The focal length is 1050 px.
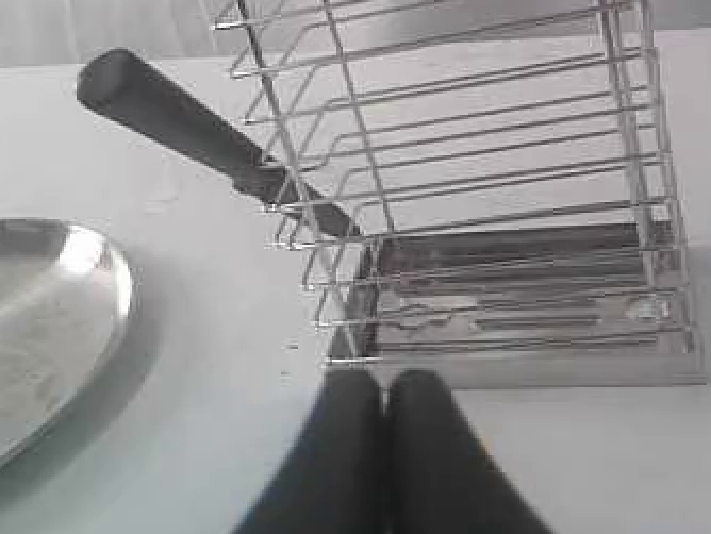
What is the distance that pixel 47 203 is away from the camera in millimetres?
697

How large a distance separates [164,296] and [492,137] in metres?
0.234

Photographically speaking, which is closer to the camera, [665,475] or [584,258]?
[665,475]

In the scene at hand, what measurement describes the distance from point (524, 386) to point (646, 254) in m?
0.083

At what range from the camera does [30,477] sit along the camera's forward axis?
456 millimetres

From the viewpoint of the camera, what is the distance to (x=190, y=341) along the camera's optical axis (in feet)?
1.732

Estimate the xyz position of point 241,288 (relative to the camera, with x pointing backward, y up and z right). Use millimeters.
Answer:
(-564, -11, -61)

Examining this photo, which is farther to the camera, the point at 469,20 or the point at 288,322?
the point at 469,20

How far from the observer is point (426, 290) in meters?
0.520

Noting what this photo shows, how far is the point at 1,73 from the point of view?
965mm

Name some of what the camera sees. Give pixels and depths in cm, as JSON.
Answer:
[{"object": "knife", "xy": [169, 115], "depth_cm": 34.9}]

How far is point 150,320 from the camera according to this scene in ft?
1.807

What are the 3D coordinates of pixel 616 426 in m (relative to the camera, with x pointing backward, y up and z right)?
(-0.410, -0.061, 0.100)

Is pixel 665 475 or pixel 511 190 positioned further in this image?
pixel 511 190

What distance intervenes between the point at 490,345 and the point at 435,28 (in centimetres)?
43.7

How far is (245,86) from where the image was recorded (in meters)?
0.831

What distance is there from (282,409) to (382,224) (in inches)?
6.23

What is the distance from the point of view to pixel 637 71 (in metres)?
0.646
